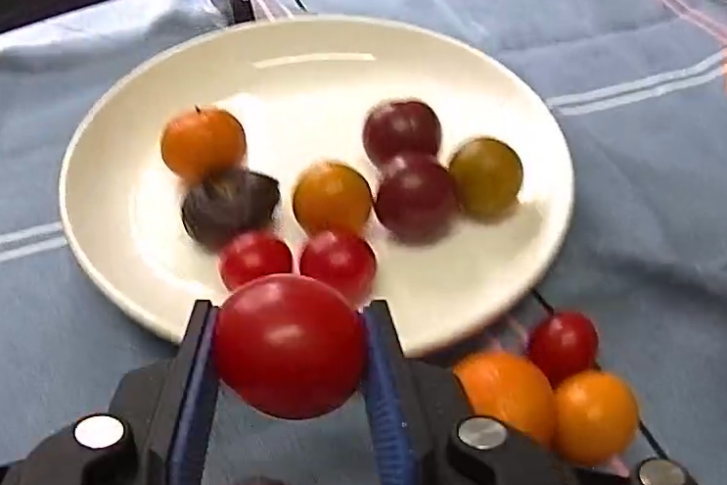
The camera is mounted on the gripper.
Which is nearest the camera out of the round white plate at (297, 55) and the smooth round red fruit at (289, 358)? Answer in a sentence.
Between the smooth round red fruit at (289, 358) and the round white plate at (297, 55), the nearer to the camera turns out to be the smooth round red fruit.
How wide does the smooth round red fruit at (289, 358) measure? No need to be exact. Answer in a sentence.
The smooth round red fruit at (289, 358) is approximately 3 centimeters in width.
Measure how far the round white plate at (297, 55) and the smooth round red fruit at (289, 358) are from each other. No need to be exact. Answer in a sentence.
The round white plate at (297, 55) and the smooth round red fruit at (289, 358) sit about 30 centimeters from each other.
